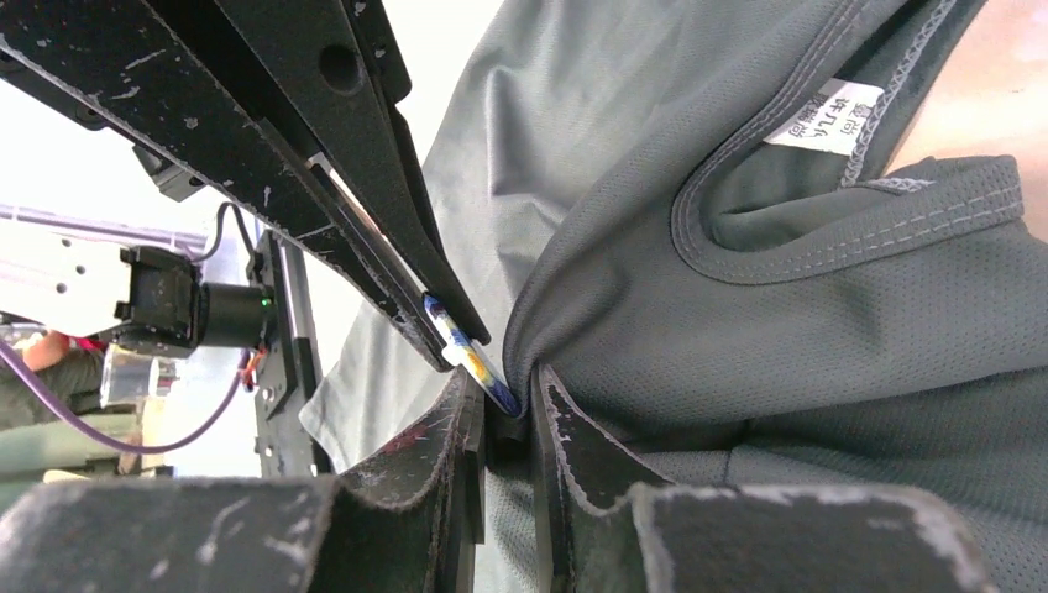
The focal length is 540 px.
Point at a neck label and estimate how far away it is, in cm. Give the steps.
Pixel: (831, 114)
Edge pixels: (818, 150), (828, 80)
Apparent span = sqrt((828 - 818)^2 + (150 - 80)^2) = 71 px
Actual span ≈ 2.1 cm
Depth = focal length * actual span / apparent span = 540 * 2.1 / 71 = 16.0 cm
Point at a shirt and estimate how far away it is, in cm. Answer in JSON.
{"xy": [742, 345], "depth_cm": 13.6}
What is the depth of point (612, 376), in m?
0.143
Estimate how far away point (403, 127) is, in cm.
13.6
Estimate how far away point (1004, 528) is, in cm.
11.0
